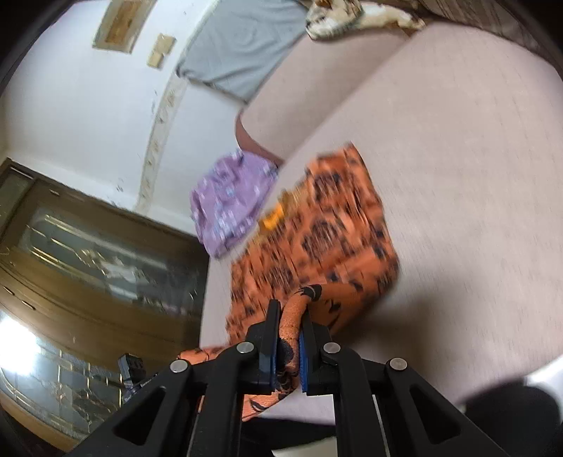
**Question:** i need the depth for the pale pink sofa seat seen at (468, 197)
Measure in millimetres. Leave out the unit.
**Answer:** 182

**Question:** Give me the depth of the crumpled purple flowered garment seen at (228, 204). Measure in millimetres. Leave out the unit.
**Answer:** 777

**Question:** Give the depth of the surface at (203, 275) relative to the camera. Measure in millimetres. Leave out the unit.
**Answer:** 1394

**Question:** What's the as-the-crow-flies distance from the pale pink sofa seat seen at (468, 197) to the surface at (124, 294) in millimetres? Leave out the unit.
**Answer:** 1461

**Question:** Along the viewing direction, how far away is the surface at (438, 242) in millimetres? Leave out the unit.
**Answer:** 206

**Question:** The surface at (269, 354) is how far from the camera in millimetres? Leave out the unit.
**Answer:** 74

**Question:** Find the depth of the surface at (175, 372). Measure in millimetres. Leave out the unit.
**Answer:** 60

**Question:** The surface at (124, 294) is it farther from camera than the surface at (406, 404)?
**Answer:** yes

